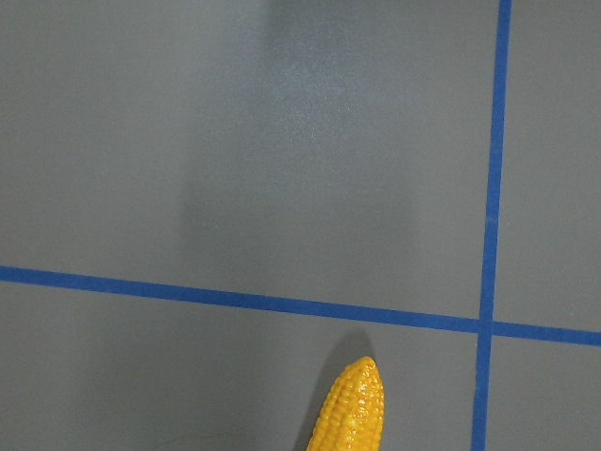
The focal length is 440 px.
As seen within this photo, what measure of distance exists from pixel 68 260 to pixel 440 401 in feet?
0.916

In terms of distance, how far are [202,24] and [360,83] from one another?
0.129 meters

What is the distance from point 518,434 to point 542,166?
0.197 metres

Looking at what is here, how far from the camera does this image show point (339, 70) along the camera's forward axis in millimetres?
335

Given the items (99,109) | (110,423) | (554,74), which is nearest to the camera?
(110,423)

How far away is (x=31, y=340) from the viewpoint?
0.299 m

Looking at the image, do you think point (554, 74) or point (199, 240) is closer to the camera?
point (199, 240)

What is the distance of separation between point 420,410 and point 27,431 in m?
0.267

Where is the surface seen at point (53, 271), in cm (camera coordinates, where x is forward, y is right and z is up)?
(30.5, -17.1, -3.2)

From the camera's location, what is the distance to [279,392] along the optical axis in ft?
0.997

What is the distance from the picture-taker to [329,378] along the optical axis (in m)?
0.307

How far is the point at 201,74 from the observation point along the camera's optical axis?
32.8 centimetres

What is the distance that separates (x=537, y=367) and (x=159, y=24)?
378mm

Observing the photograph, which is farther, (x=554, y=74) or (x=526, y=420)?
(x=554, y=74)

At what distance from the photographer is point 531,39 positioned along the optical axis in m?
0.347

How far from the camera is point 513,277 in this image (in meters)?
0.323

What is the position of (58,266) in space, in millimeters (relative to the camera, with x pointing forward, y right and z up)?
(306, -169, -29)

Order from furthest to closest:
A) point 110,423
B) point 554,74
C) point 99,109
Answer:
point 554,74, point 99,109, point 110,423

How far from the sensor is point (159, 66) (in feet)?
1.074

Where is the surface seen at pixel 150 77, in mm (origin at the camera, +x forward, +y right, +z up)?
(326, -111, 110)

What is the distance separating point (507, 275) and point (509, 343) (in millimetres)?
49

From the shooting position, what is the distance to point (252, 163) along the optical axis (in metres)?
0.322
